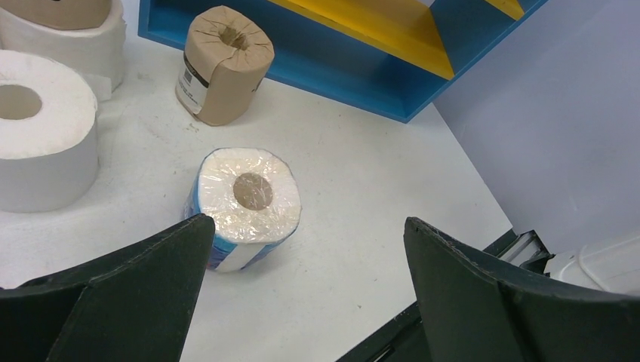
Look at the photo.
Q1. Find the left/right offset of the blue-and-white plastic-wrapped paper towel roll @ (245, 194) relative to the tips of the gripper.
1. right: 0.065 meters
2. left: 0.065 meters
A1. 2

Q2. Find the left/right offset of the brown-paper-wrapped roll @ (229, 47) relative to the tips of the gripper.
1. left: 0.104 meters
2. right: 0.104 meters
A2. 1

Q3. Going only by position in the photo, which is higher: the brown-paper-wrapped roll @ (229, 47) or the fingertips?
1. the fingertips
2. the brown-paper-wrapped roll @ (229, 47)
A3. 2

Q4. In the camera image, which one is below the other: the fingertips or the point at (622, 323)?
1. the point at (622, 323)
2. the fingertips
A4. 1

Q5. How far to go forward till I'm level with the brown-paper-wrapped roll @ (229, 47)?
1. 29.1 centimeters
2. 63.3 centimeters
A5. 1

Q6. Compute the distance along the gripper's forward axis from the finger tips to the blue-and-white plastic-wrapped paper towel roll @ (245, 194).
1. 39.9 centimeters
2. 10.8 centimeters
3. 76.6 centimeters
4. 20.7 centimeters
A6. 2

